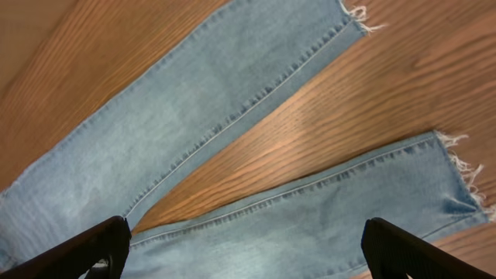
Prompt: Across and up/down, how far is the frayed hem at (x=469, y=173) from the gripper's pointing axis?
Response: Right by 0.265 metres, down by 0.090 metres.

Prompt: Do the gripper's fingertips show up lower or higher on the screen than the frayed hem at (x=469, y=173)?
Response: Lower.

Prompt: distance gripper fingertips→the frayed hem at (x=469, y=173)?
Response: ~0.334 metres.

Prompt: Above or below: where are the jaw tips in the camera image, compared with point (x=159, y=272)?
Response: Above.

